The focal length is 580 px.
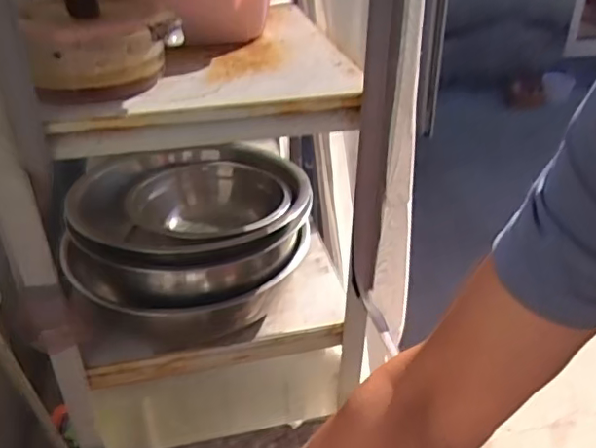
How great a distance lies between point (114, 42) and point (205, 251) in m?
0.200

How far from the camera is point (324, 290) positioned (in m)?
0.739

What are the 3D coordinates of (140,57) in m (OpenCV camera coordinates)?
(-0.138, -0.145, 0.503)

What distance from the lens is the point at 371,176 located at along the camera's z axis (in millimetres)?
569

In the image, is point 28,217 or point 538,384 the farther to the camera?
point 28,217

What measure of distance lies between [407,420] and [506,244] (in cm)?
12.3

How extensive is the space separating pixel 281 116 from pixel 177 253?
6.41 inches

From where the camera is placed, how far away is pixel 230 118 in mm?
510

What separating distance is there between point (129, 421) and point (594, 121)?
64.0 centimetres

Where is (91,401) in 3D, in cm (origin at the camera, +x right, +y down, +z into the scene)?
(-25.6, 22.0, 71.1)

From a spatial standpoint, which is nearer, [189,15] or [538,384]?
[538,384]

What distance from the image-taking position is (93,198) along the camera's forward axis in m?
0.738

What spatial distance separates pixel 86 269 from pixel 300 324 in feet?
0.881

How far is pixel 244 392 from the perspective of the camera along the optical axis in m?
0.755

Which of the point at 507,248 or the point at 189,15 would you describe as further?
the point at 189,15

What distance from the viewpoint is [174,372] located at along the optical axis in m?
0.660

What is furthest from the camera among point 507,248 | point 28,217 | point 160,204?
point 160,204

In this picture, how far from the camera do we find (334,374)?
29.14 inches

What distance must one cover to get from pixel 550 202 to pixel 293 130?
0.269 meters

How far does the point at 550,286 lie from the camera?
303 mm

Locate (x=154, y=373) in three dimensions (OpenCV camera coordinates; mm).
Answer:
(-163, 169, 651)

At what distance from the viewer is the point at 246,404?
764mm

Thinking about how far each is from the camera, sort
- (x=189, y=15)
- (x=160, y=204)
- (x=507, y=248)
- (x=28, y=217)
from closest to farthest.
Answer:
(x=507, y=248)
(x=28, y=217)
(x=189, y=15)
(x=160, y=204)
